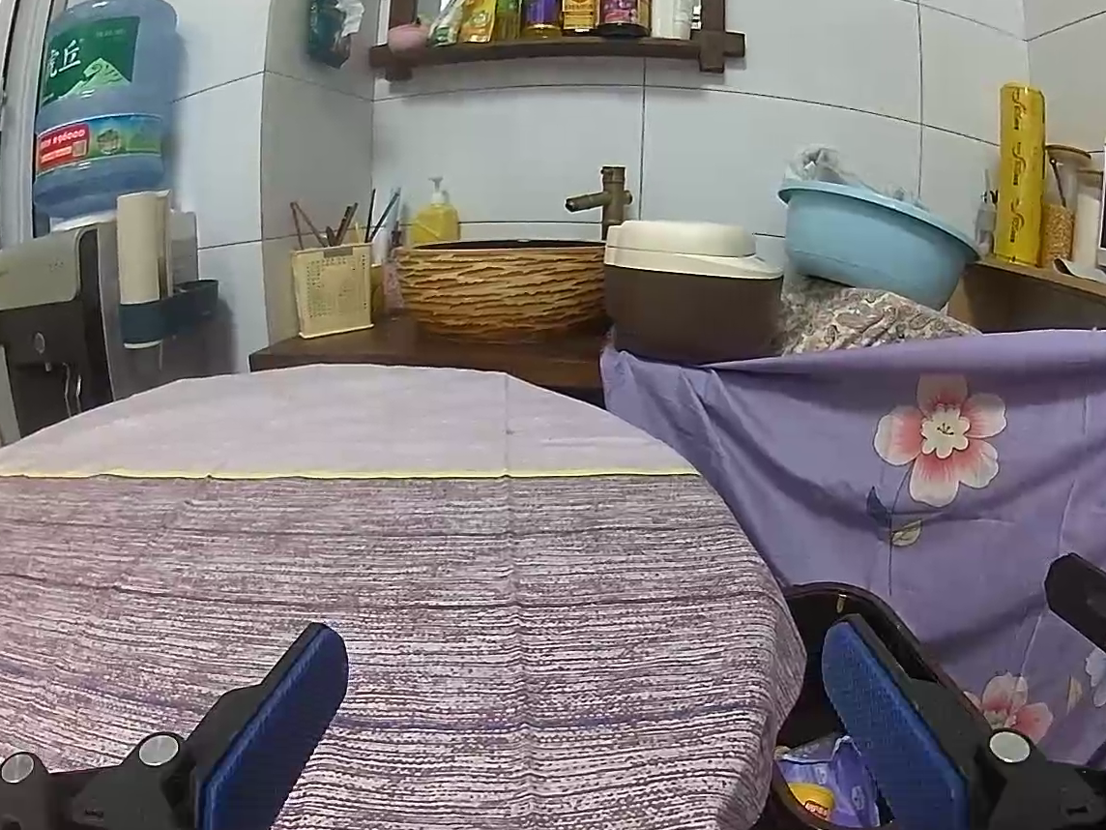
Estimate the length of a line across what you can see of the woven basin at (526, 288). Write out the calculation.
Physical span ~ 14.1 cm
Edges: (500, 242), (502, 340)
Span in pixels = sqrt((502 - 500)**2 + (340 - 242)**2) = 98 px
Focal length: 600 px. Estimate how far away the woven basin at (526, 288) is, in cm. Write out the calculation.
Distance from the camera = focal length * physical span / span in pixels = 600 * 14.1 / 98 = 86.3 cm
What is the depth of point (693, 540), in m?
0.376
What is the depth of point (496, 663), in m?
0.264
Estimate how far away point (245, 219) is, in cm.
82.5
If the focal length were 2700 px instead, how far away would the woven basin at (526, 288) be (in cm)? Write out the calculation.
Distance from the camera = focal length * physical span / span in pixels = 2700 * 14.1 / 98 = 388.5 cm
